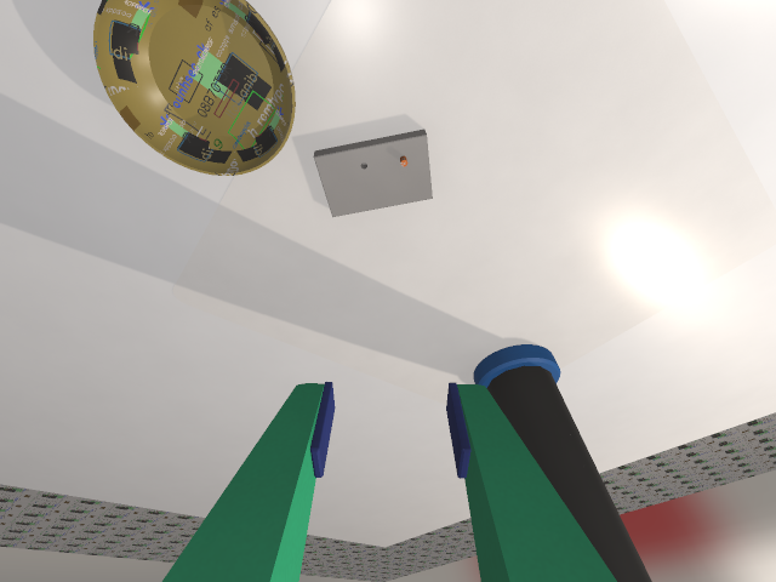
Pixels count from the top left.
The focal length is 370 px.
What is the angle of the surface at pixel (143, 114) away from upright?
28 deg
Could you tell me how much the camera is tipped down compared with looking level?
47 deg
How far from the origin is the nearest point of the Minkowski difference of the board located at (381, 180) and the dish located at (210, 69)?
2.1cm
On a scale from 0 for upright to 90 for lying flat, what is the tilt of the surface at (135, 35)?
43 deg
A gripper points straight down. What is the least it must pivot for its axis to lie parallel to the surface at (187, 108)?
90 deg
